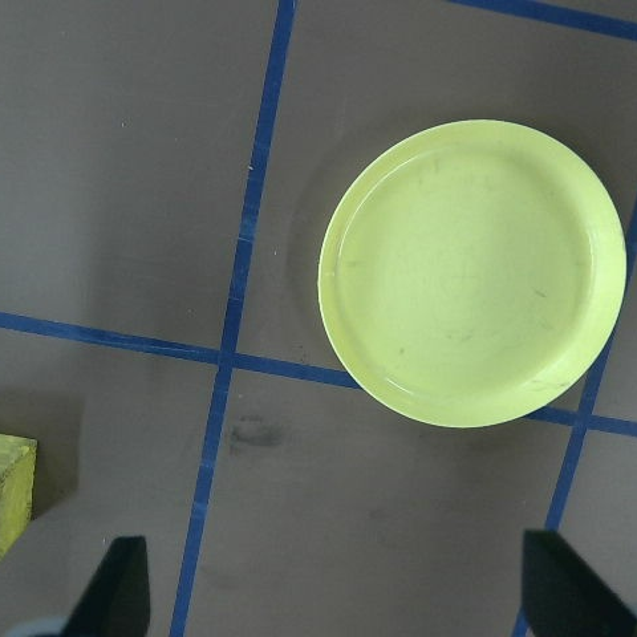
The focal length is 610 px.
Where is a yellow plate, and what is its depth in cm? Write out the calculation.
Location: (474, 258)
Opposite edges: (361, 385), (583, 162)
Size in the image = sqrt((583 - 361)**2 + (385 - 162)**2) = 315 px
True size ~ 18.5 cm
Depth = focal length * true size / size in the image = 610 * 18.5 / 315 = 35.8 cm
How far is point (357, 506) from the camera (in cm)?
41.4
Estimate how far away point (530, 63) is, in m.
0.361
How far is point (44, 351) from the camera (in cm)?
39.0
